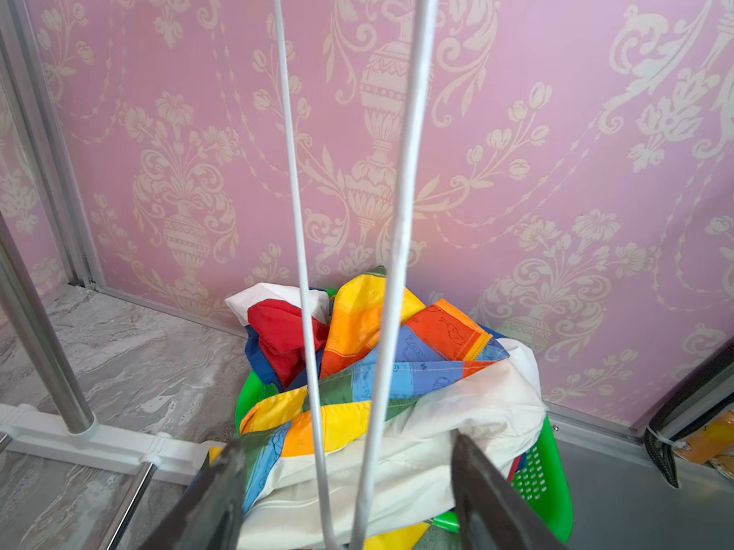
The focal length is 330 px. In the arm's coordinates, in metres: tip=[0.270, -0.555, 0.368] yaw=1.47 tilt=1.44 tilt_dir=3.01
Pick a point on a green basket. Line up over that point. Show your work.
Green basket: at (546, 465)
Where the gripper would land: below the picture
Offset right in the picture ≈ 0.283 m
Offset up in the picture ≈ 0.142 m
Picture right, in the arm's axes = (cos(yaw), sin(yaw)) = (cos(1.47), sin(1.47)) = (0.101, 0.995)
Picture up, in the arm's axes = (-sin(yaw), cos(yaw)) = (-0.995, 0.101)
Move = offset right * picture right + offset up * picture up = 0.283 * (0.101, 0.995) + 0.142 * (-0.995, 0.101) = (-0.113, 0.296) m
New position = tip + move = (0.270, -0.555) + (-0.113, 0.296) = (0.157, -0.259) m
Length of the move = sqrt((-0.113)^2 + 0.296^2) = 0.317 m
Lined up already (within 0.02 m)? 0.317 >= 0.02, so no
